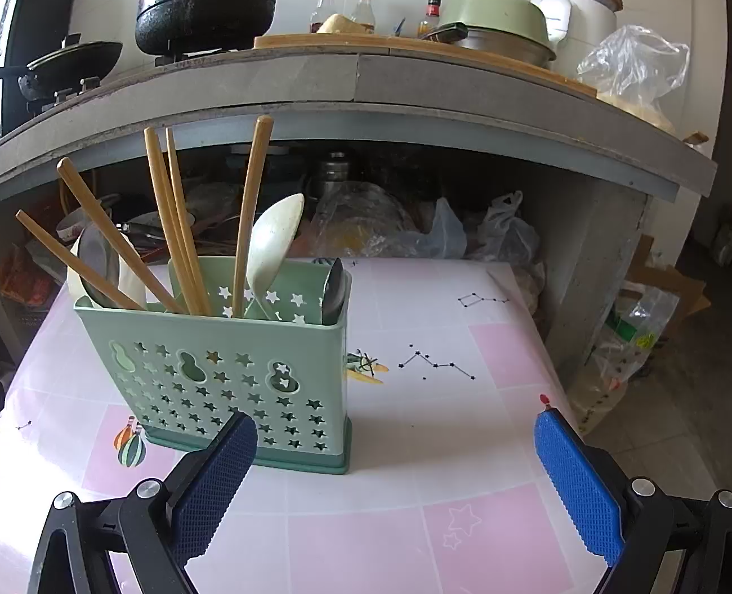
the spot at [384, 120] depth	0.377 m
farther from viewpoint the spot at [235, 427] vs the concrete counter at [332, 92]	The concrete counter at [332, 92]
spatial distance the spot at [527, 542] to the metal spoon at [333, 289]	0.223 m
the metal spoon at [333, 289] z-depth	0.164 m
